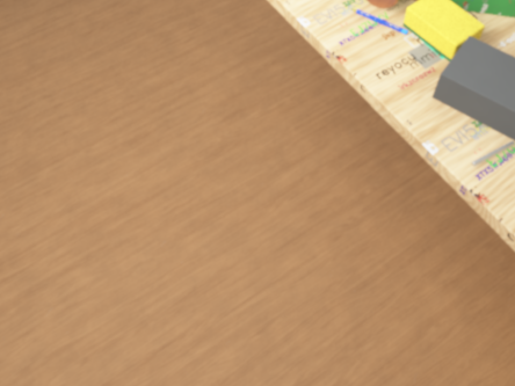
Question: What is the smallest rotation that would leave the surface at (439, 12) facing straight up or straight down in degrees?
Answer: 0°

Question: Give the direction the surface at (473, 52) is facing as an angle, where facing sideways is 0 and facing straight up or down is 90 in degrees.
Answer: 90°

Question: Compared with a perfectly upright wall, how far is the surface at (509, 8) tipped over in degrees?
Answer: 0°

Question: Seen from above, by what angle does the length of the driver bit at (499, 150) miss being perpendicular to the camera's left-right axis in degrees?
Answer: 64°

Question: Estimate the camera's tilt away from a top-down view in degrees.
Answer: 29°

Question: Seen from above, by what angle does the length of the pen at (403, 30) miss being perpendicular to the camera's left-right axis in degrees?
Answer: 55°

